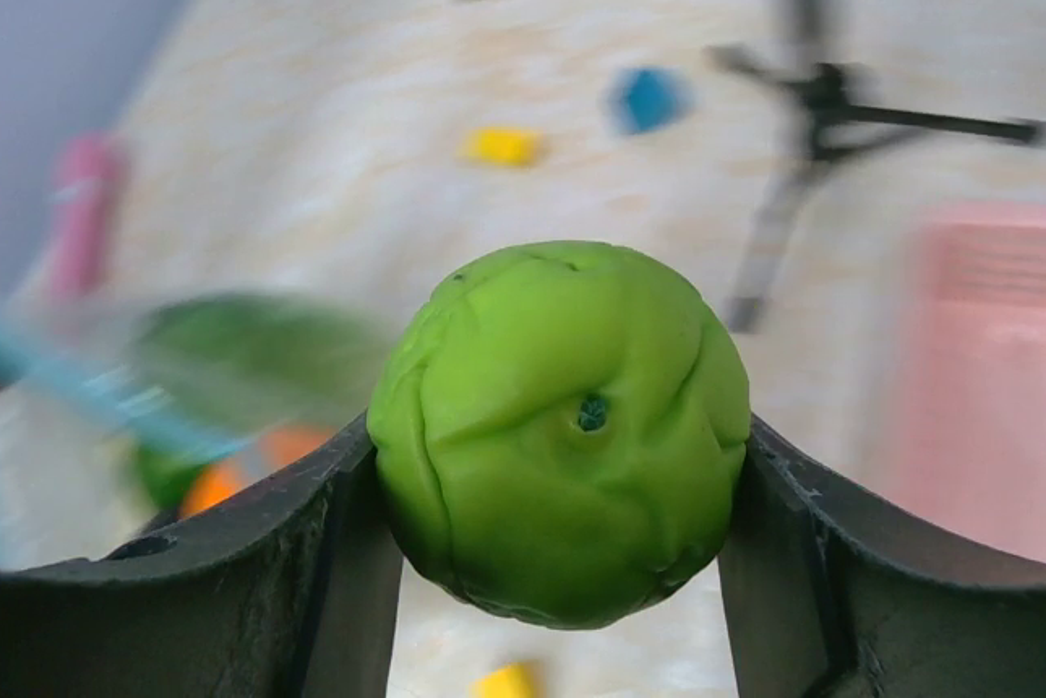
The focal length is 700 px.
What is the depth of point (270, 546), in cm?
7.3
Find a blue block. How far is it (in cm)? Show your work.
Location: (649, 104)
Opposite edges: (613, 107), (679, 91)
Size in the image = √((679 - 613)² + (107 - 91)²) = 68 px
Actual size ≈ 4.7 cm
Distance = focal length · actual size / size in the image = 700 · 4.7 / 68 = 48.4 cm
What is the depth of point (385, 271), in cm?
52.5
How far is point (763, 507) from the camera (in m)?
0.10
